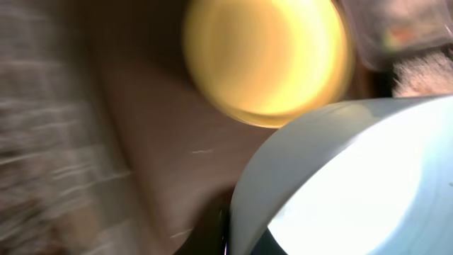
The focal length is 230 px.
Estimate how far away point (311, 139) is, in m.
0.073
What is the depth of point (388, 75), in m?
0.309
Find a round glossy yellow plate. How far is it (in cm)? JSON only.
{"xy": [267, 54], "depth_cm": 27.8}
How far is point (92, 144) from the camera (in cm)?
24.1
